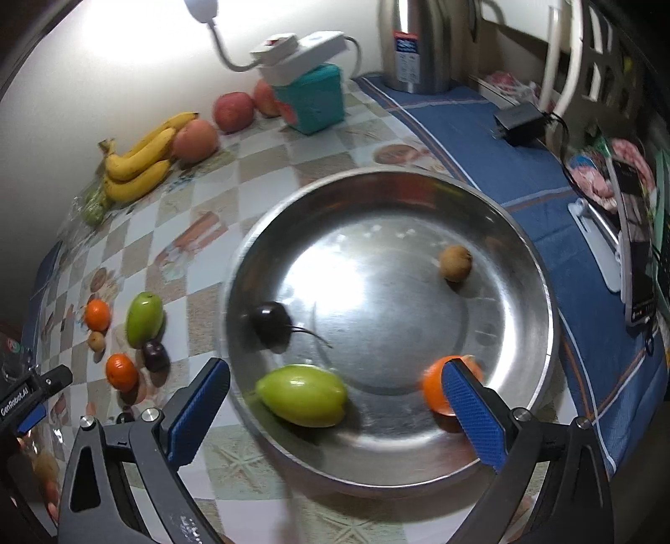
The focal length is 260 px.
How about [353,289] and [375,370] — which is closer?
[375,370]

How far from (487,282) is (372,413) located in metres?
0.129

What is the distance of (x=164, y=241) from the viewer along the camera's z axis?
0.843 feet

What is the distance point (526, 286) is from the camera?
0.146m

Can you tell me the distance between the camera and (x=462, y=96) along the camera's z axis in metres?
0.313

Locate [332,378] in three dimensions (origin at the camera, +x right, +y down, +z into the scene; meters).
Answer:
(0.000, 0.052, 0.140)

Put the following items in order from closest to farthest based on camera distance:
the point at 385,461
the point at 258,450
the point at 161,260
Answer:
the point at 385,461 → the point at 258,450 → the point at 161,260

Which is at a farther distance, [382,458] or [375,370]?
[375,370]

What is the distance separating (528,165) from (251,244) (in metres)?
0.328

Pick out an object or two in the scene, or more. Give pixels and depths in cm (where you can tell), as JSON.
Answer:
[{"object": "white power strip", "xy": [306, 48]}, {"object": "black charger", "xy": [519, 124], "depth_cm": 21.0}, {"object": "stainless steel electric kettle", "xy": [422, 42]}]

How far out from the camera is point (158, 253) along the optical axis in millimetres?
251

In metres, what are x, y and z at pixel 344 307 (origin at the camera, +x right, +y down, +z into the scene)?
(0.008, 0.014, 0.187)

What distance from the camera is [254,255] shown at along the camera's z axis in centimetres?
18.9

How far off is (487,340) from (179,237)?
31.7cm

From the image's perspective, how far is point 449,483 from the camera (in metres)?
0.097

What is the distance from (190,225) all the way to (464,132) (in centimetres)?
36.2

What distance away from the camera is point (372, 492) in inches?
4.05

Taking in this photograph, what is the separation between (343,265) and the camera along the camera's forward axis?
7.94 inches
